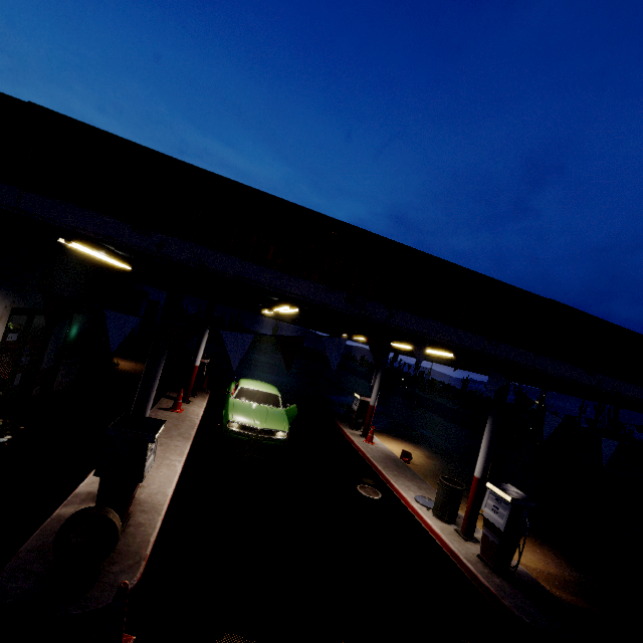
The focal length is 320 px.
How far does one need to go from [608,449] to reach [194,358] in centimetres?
1114

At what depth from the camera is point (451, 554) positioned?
267 inches

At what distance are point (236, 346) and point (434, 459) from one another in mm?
12951

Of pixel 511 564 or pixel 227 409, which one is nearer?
pixel 511 564

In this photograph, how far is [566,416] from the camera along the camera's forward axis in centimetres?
814

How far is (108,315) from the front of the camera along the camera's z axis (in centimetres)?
286

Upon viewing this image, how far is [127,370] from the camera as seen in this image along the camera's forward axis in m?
14.6

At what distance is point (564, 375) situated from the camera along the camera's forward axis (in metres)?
3.73

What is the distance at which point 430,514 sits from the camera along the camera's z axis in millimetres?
8031

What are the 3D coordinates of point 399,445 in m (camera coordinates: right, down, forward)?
(3.46, 5.52, 14.30)

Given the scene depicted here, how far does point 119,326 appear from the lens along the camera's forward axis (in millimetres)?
2885

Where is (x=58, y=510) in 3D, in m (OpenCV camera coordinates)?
(-3.92, 2.82, 4.79)

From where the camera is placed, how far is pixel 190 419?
1003 centimetres

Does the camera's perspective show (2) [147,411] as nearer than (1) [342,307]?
No

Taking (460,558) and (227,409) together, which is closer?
(460,558)

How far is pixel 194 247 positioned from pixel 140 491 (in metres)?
5.26

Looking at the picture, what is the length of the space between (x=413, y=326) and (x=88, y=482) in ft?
20.3

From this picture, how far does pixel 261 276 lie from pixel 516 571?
26.4 ft

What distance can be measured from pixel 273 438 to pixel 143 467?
5037 millimetres

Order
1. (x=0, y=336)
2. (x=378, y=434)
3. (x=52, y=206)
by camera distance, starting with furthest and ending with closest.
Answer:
(x=378, y=434)
(x=0, y=336)
(x=52, y=206)

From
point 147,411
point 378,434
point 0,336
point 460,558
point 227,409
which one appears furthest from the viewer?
point 378,434

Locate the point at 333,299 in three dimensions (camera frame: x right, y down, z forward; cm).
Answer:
(11, -20, 303)

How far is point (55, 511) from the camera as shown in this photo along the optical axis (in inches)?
187
